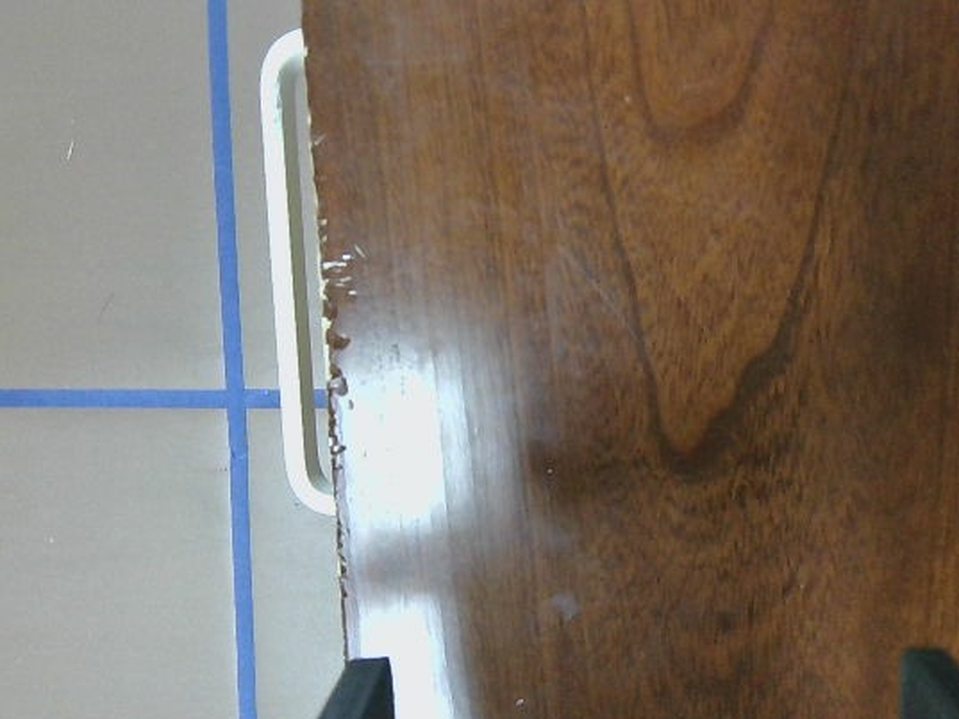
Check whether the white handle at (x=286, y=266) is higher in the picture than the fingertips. Yes
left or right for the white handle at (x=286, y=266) Left
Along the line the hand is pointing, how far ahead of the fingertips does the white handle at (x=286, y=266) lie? 13.5 cm
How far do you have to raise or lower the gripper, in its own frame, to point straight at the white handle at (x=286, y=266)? Up: 8.0 cm
